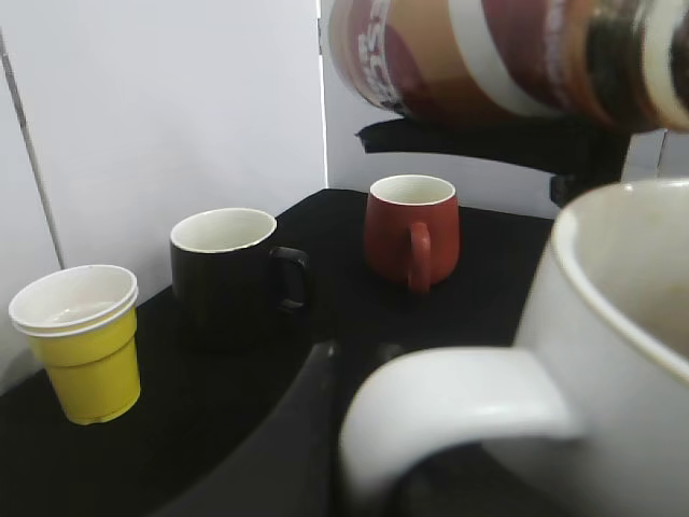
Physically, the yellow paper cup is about 10.1 cm in length.
